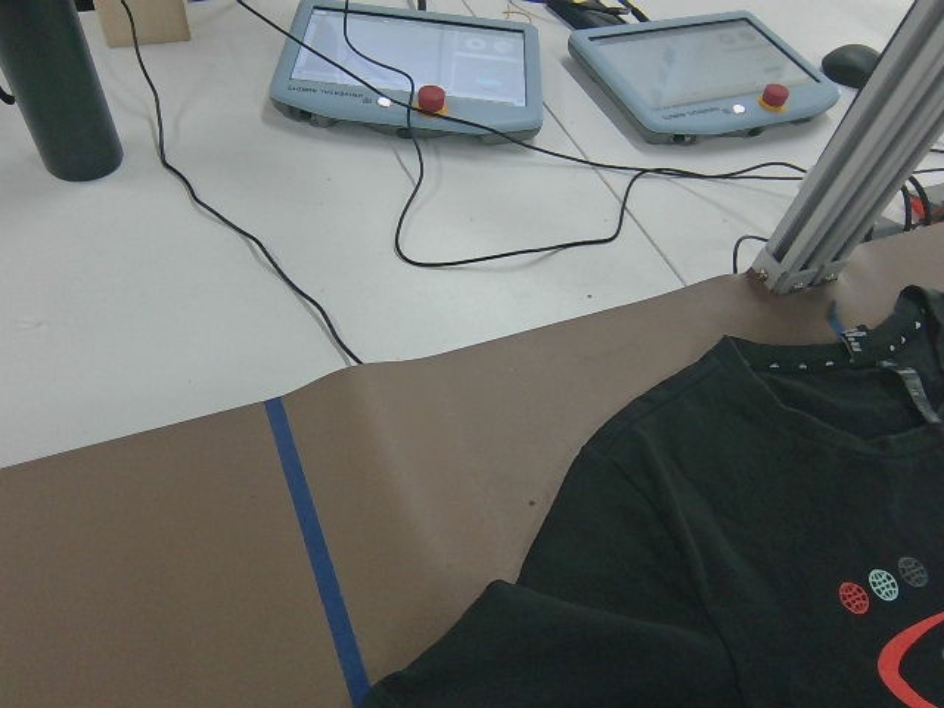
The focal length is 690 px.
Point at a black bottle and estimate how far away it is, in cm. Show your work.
Position in the image: (47, 65)
Edge pixels: (16, 100), (96, 73)
Size in pixels = √((96 - 16)² + (100 - 73)²) = 84 px
True size ≈ 6.9 cm
Depth = focal length × true size / size in pixels = 690 × 6.9 / 84 = 56.7 cm
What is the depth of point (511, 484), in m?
0.400
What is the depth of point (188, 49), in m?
0.810
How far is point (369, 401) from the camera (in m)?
0.417
